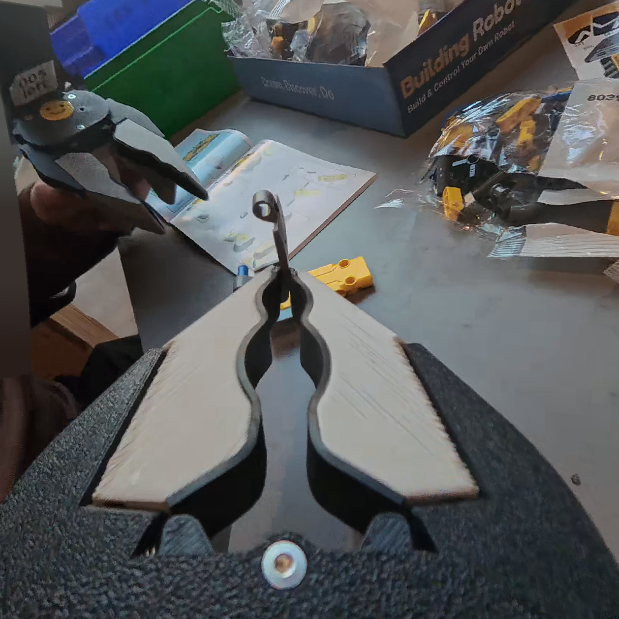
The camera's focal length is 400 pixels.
Seen from the camera, of the thin grey bent beam at (281, 237) and the surface at (462, 238) the further one is the surface at (462, 238).
Between the surface at (555, 416) and the surface at (384, 250), the one more in the foreground is the surface at (555, 416).
The surface at (238, 514) is at a depth of 7.3 centimetres.
